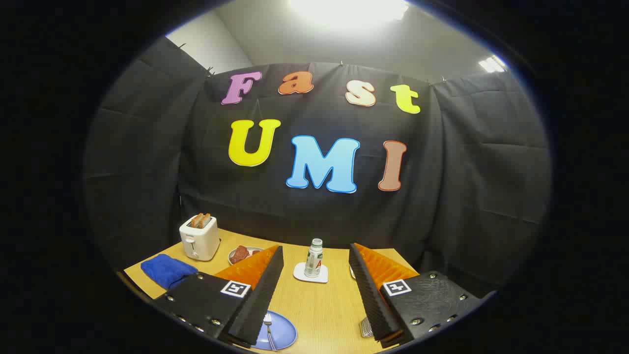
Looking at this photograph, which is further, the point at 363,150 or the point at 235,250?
the point at 363,150

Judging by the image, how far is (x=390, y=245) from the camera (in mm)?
835

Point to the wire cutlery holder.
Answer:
[365, 327]

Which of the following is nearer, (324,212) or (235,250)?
(235,250)

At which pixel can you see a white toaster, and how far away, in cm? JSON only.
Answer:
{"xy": [199, 237], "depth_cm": 45.0}

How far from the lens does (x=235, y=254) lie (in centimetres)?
55.8

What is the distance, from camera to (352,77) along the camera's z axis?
83.4 cm

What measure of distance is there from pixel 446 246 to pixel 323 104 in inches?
46.87

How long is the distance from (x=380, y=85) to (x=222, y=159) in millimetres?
1151

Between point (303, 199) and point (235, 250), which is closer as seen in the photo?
point (235, 250)

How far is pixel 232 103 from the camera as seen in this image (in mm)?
860

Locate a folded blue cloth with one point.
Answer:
[167, 271]

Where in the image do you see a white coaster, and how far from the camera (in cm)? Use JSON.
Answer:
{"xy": [300, 272], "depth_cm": 55.9}

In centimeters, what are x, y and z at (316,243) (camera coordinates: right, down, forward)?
(-0.9, 24.1, 53.2)

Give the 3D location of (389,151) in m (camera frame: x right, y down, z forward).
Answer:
(0.395, -0.202, 0.819)

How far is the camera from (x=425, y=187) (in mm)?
808

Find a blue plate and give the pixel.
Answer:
(281,333)

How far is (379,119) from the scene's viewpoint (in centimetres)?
82.8

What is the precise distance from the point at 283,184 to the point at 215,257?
1.811 ft

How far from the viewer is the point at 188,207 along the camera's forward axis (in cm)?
87.0

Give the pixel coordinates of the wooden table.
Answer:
[319,305]

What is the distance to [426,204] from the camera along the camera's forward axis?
2.647 ft

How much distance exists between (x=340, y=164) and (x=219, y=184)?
2.402ft
